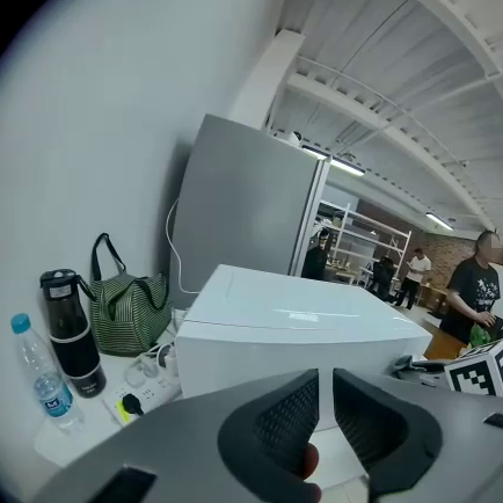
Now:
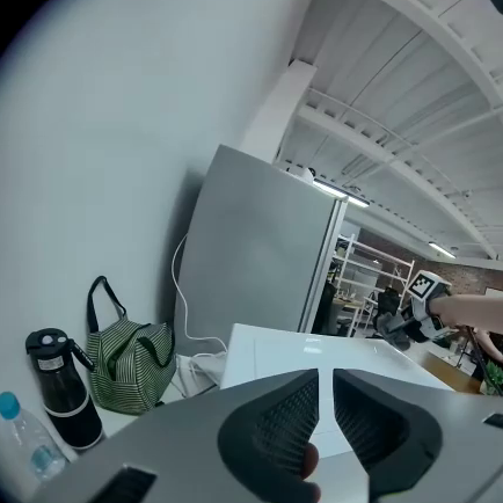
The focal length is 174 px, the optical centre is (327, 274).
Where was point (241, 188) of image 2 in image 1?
[227, 153]
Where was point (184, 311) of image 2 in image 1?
[179, 267]
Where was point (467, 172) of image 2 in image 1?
[464, 141]
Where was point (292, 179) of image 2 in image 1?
[278, 144]
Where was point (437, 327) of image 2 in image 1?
moved
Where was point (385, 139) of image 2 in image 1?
[379, 106]
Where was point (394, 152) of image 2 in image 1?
[389, 119]
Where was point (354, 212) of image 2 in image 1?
[349, 181]
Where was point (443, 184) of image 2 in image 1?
[440, 153]
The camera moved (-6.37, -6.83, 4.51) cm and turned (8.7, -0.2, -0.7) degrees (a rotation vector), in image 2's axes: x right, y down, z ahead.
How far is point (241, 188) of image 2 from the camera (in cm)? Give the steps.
In image 1: (227, 153)
Lens distortion: too large to triangulate
Depth ≈ 54.1 cm
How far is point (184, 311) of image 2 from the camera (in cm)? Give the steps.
In image 1: (179, 267)
Lens distortion: too large to triangulate
Depth ≈ 49.7 cm
